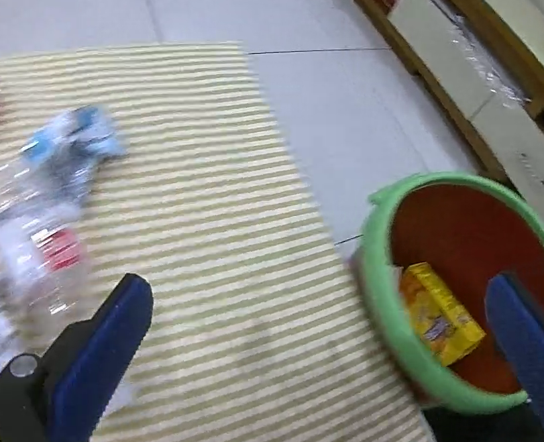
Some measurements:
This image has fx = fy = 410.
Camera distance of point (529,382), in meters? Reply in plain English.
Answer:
Point (529,382) is at a depth of 0.078 m.
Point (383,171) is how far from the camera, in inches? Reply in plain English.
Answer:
The distance between the lens and point (383,171) is 40.2 in.
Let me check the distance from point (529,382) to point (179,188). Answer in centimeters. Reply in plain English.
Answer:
The actual distance between point (529,382) and point (179,188) is close to 28.6 cm.
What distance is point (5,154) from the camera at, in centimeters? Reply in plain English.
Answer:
Point (5,154) appears at a camera distance of 28.3 cm.
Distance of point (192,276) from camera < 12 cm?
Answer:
no
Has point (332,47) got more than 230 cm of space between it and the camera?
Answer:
no
